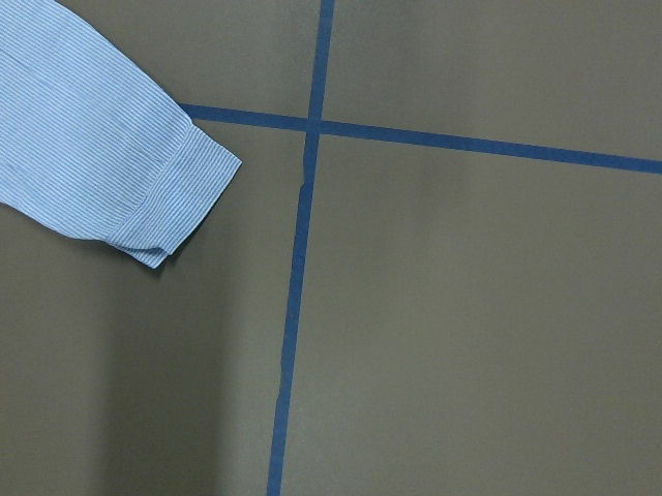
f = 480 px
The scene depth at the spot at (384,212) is 358 mm.
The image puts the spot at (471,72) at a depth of 360 mm.
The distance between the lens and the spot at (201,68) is 350 mm.
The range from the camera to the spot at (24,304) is 346 mm.
